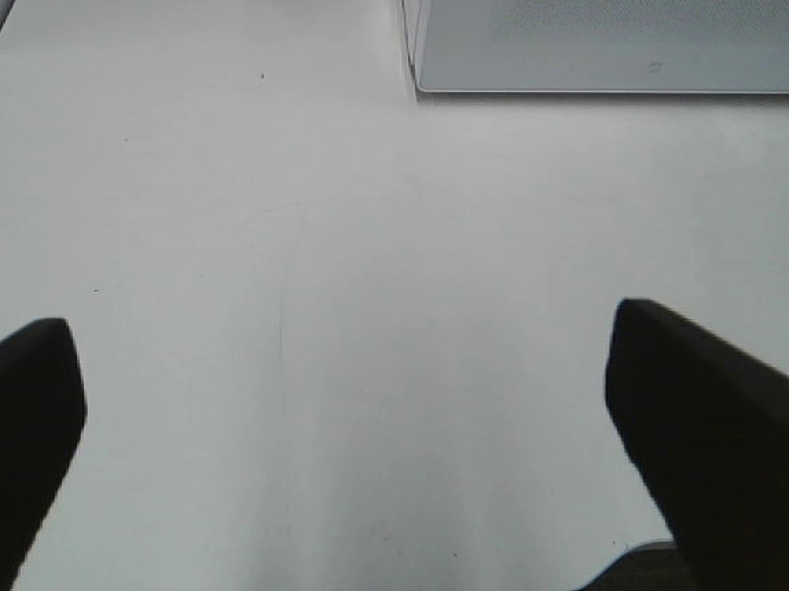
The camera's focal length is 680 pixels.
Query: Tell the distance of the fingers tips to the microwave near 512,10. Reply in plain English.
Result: The microwave near 512,10 is located 0.414 meters from the end effector's fingertips.
